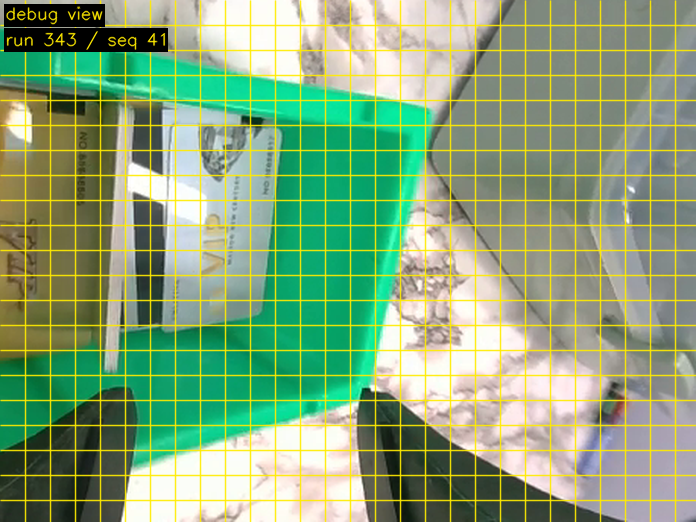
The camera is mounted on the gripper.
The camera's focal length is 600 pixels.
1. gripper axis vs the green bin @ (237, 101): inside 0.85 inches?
no
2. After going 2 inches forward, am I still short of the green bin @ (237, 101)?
yes
